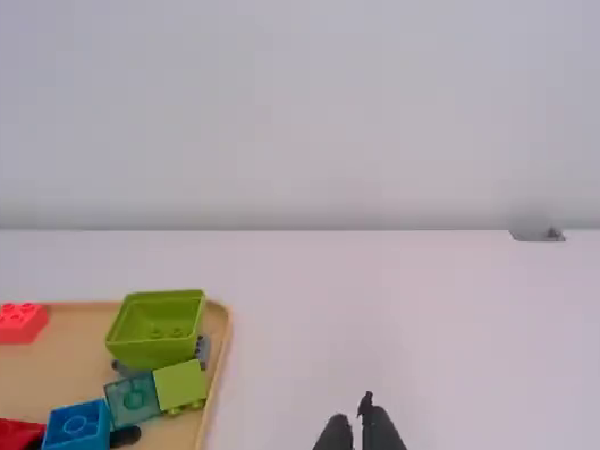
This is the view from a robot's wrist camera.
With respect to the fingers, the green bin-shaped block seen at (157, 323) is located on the left.
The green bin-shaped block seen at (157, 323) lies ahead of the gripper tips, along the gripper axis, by 24.2 centimeters.
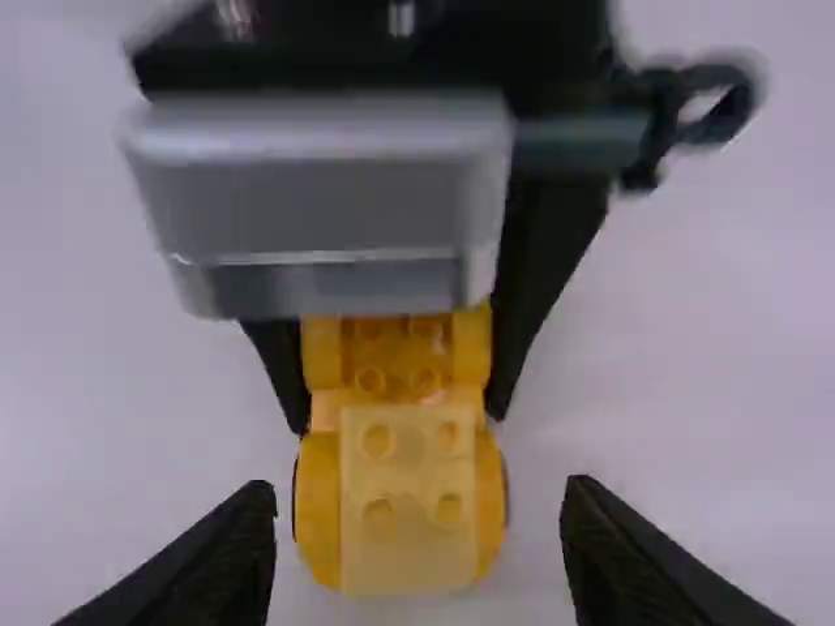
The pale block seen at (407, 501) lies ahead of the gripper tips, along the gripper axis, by 2.2 centimeters.
